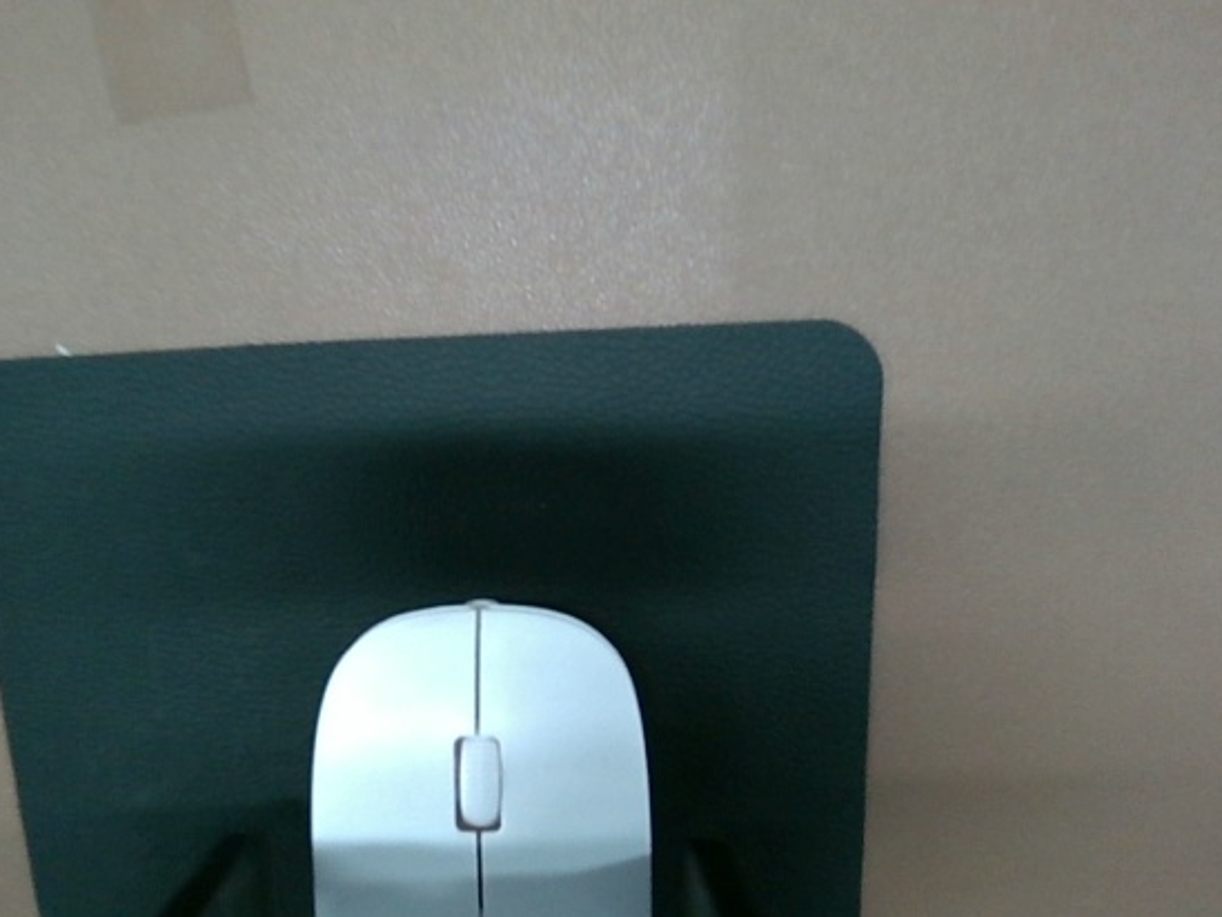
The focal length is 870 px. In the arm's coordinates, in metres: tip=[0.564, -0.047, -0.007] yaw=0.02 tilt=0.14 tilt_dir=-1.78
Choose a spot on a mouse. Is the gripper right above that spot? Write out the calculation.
Mouse: at (479, 795)
Where the gripper would land: (473, 870)
Error right in the image ≈ 0.002 m
Error up in the image ≈ 0.023 m
Image right, in the arm's axes = (cos(yaw), sin(yaw)) = (cos(0.02), sin(0.02)) = (1.000, 0.020)
Image up, in the arm's axes = (-sin(yaw), cos(yaw)) = (-0.020, 1.000)
Move = error right × image right + error up × image up = 0.002 × (1.000, 0.020) + 0.023 × (-0.020, 1.000) = (0.002, 0.023) m
Goal = tip + move = (0.564, -0.047) + (0.002, 0.023) = (0.566, -0.024) m
Distance to move = √(0.002² + 0.023²) = 0.023 m
Lined up (within 0.02 m)? 0.023 ≥ 0.02, so no
